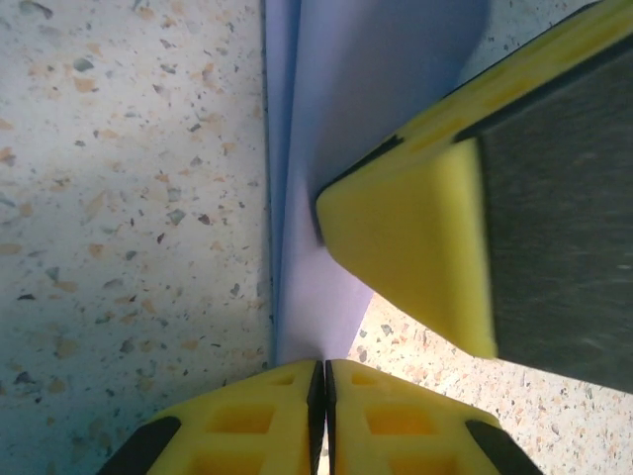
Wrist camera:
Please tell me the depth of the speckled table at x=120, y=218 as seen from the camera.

2.9 inches

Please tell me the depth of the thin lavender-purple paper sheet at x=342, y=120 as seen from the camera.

3.9 inches

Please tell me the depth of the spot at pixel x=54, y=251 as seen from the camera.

2.7 inches

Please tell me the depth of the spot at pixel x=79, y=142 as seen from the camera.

2.7 inches

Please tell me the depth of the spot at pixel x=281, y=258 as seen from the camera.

3.5 inches

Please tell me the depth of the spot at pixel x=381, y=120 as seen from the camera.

4.1 inches

